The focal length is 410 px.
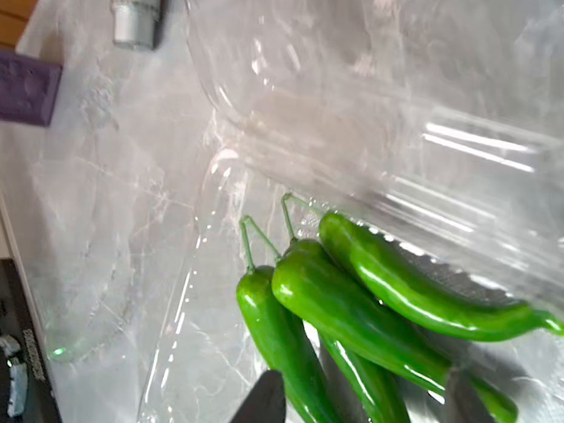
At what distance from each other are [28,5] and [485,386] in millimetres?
545

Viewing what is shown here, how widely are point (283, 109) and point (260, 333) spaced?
112mm

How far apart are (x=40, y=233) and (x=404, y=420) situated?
1.170 feet

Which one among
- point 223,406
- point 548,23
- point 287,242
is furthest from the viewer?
point 223,406

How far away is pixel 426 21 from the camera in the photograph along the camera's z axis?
0.17 meters

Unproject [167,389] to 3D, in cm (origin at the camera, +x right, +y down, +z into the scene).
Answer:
(-6.7, 10.1, 28.6)

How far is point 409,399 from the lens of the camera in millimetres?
179

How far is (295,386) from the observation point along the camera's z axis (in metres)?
0.19

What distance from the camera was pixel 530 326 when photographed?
0.463ft

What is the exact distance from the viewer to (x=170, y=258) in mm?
290

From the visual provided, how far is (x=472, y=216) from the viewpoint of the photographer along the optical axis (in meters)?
0.16

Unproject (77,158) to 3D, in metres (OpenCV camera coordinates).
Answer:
(-0.165, -0.044, 0.375)

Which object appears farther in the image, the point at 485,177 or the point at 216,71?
the point at 216,71

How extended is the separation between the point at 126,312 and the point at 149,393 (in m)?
0.05

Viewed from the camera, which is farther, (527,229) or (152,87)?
(152,87)

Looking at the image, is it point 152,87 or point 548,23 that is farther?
point 152,87

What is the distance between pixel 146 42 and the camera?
0.30 meters

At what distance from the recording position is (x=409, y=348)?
0.16 meters

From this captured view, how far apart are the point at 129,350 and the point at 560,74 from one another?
303 millimetres

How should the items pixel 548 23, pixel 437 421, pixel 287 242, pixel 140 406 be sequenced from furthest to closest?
pixel 140 406, pixel 287 242, pixel 437 421, pixel 548 23

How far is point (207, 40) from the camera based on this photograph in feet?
0.90

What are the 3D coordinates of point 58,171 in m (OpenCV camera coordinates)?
(-0.187, -0.035, 0.395)

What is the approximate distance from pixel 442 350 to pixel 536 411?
0.128 ft
